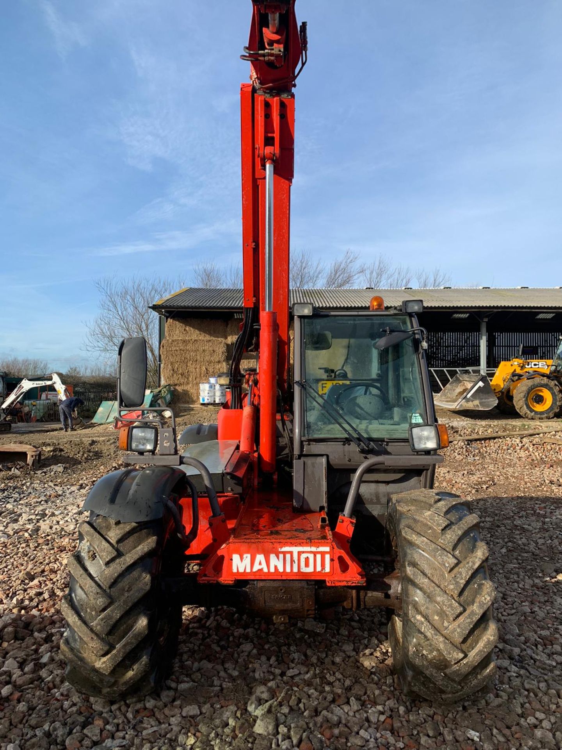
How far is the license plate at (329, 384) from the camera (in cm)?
389.3
